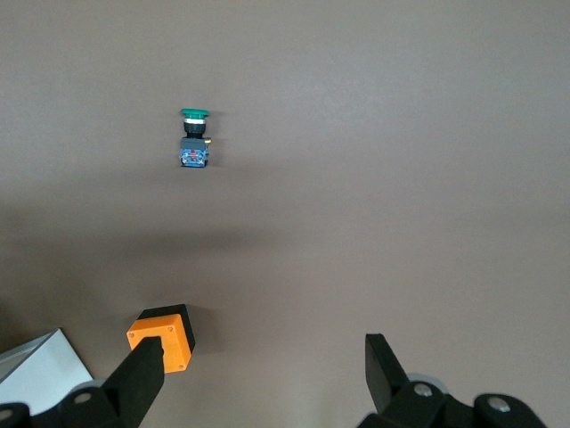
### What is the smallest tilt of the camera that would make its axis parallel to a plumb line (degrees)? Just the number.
14

